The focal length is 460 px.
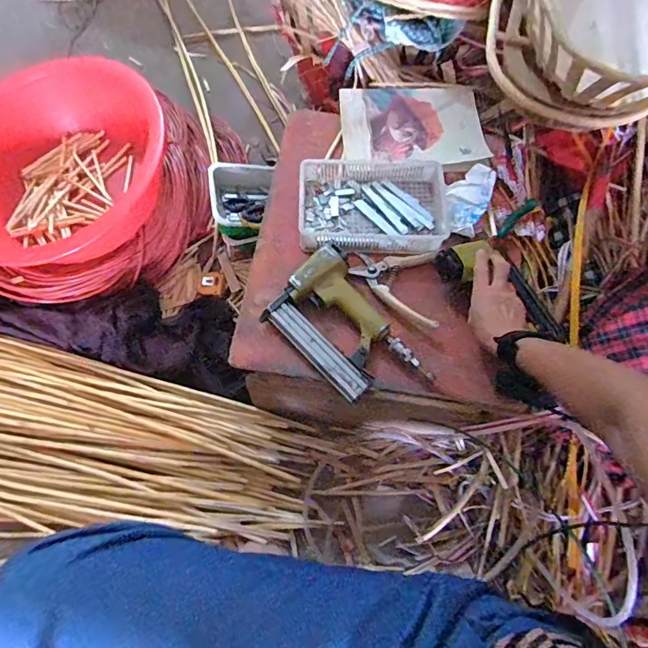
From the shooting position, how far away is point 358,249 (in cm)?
75.6

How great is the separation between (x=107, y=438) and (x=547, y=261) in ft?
2.781

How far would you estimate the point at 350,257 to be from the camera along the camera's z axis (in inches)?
29.55

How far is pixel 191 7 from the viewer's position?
1328 millimetres

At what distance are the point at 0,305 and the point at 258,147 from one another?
0.662 m

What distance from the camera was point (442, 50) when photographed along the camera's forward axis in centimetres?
91.9

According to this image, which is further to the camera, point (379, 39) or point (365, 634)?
point (379, 39)

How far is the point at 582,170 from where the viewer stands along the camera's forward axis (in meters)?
0.775

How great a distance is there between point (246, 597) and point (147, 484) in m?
0.485

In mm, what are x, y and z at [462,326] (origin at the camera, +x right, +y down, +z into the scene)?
(211, 4, 707)

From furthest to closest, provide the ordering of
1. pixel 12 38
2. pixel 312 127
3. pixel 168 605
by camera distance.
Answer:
pixel 12 38
pixel 312 127
pixel 168 605

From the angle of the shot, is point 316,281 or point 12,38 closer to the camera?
point 316,281

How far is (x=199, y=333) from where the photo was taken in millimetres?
903

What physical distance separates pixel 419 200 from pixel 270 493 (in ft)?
1.900

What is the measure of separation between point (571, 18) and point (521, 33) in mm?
70

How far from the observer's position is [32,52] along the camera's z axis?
1.263 m

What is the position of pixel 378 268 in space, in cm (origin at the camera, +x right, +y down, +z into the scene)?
(8.8, -9.0, 74.5)

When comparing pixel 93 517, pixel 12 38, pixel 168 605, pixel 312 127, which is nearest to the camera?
pixel 168 605

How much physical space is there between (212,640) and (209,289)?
67.9 cm

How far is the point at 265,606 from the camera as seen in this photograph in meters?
0.418

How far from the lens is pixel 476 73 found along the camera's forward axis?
0.947 m

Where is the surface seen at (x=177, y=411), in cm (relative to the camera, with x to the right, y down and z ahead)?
(-26.9, 16.1, 85.4)
